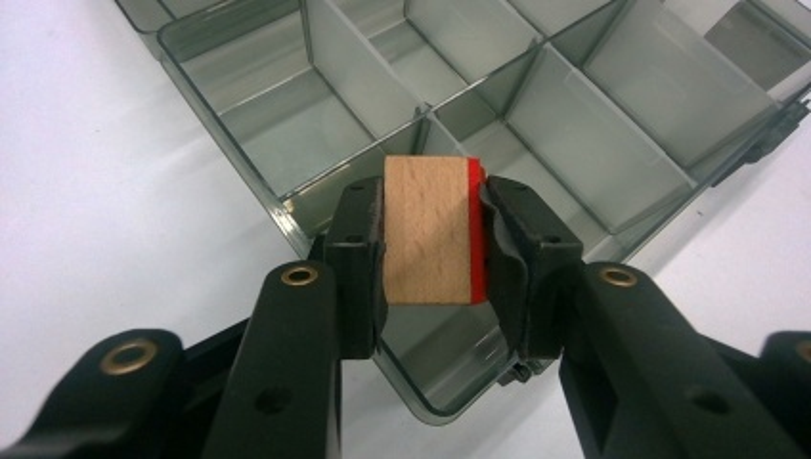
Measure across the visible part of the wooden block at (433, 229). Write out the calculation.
Actual span ≈ 3.2 cm
Edges: (433, 157), (433, 303)
Span in pixels = 303 − 157 = 146 px
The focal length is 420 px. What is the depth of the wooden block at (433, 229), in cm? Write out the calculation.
Depth = focal length × actual span / span in pixels = 420 × 3.2 / 146 = 9.2 cm
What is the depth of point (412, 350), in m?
0.133
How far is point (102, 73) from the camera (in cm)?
15.7
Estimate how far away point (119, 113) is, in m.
0.152
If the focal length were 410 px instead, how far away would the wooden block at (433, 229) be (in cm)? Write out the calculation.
Depth = focal length × actual span / span in pixels = 410 × 3.2 / 146 = 9.0 cm
